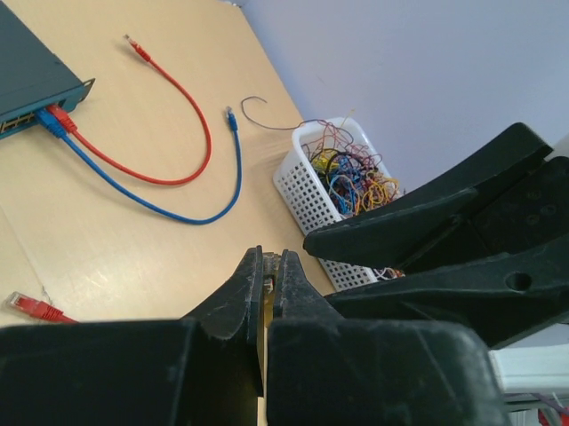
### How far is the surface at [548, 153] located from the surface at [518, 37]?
55.0 cm.

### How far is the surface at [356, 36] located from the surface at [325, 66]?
8.5 cm.

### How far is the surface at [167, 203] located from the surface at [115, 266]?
11.0 cm.

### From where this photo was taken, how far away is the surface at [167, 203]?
45.0 cm.

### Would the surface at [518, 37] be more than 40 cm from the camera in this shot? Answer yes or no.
Yes.

